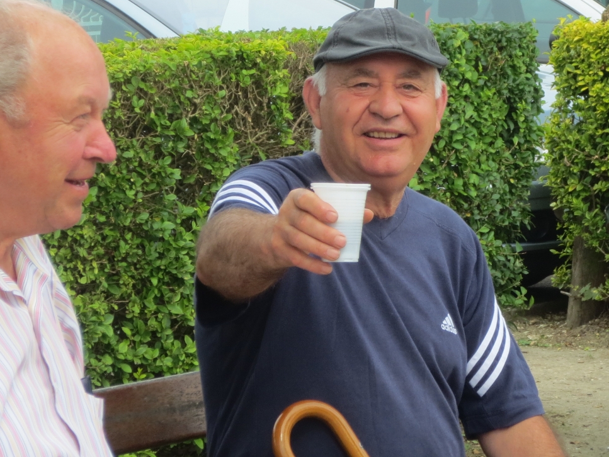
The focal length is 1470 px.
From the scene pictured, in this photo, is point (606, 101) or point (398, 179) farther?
point (606, 101)

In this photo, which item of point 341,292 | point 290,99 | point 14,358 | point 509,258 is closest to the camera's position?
point 14,358

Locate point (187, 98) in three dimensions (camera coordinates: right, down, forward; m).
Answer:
(-0.42, -0.47, 5.37)

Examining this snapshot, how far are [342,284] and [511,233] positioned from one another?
4809 millimetres

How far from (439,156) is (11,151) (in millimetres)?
4461

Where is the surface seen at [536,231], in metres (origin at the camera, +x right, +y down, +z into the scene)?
(1.34, 0.02, 8.42)

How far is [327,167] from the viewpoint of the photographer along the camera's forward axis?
3.27 metres

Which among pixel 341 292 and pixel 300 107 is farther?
pixel 300 107

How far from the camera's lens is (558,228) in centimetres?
818

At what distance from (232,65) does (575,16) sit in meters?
3.92

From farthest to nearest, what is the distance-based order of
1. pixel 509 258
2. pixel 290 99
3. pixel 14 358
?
pixel 509 258, pixel 290 99, pixel 14 358

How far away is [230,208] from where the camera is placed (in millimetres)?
2930

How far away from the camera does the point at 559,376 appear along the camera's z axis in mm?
7105

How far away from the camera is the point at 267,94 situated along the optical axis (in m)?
5.66

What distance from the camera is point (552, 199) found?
7992 mm

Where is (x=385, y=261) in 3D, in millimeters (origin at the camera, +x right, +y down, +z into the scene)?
(172, 71, 3130)

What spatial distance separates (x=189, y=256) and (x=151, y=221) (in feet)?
0.69

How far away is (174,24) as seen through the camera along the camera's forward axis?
7338mm

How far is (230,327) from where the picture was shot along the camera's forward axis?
3.04 meters

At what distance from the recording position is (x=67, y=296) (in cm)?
292

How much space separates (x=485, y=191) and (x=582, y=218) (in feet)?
2.88

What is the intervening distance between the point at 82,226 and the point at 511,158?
9.68ft
